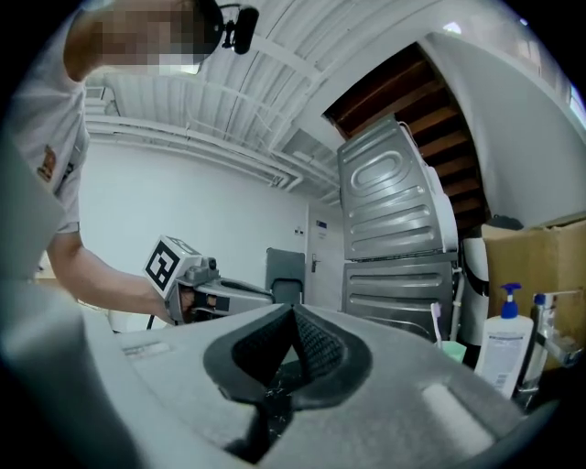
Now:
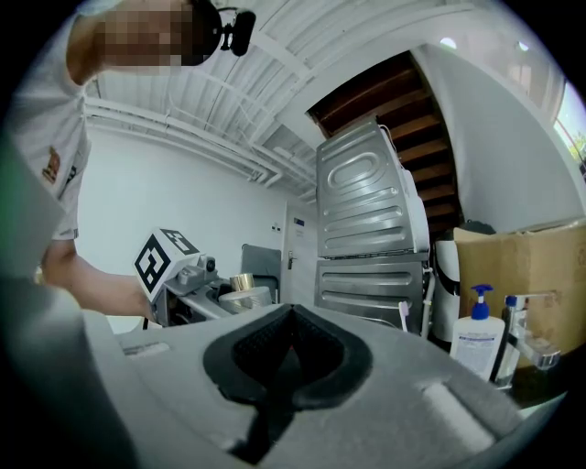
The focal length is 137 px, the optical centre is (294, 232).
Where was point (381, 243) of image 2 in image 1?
[409, 243]
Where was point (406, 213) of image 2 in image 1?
[433, 212]
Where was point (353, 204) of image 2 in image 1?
[379, 205]
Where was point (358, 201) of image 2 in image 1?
[383, 202]
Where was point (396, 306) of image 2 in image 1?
[428, 308]
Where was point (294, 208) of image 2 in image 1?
[316, 211]
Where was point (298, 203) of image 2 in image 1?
[319, 206]
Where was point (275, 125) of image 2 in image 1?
[292, 131]
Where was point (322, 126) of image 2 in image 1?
[340, 128]
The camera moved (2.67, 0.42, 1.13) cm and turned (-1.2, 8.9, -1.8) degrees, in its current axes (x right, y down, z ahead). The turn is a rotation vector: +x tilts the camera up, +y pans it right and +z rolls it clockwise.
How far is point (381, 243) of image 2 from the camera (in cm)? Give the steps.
Match in image 1: (409, 243)
Lens distortion: too large to triangulate
Estimated depth ≈ 53.4 cm
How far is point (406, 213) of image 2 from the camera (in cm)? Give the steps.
Match in image 1: (433, 212)
Lens distortion: too large to triangulate
Estimated depth ≈ 47.7 cm
